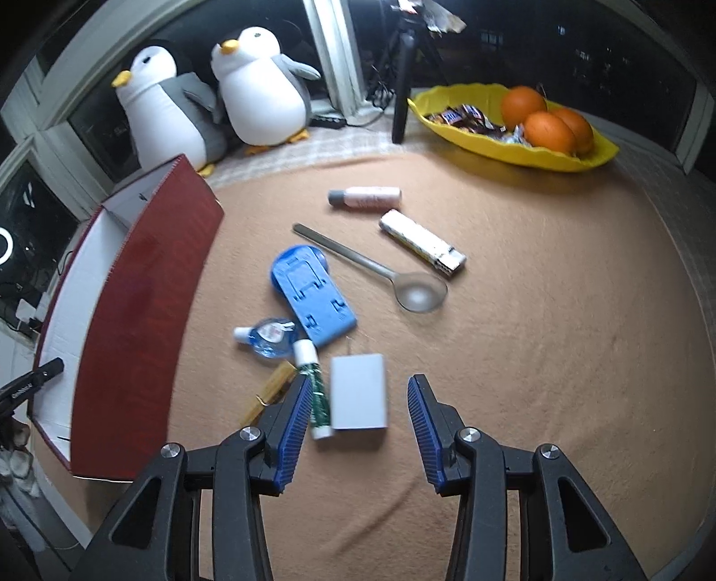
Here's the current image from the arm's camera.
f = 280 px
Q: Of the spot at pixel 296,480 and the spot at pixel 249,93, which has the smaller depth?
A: The spot at pixel 296,480.
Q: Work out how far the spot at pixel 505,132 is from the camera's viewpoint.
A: Around 11.0 in.
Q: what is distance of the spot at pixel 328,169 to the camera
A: Around 11.9 in.
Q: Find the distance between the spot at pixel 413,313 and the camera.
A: Around 8.0 in.
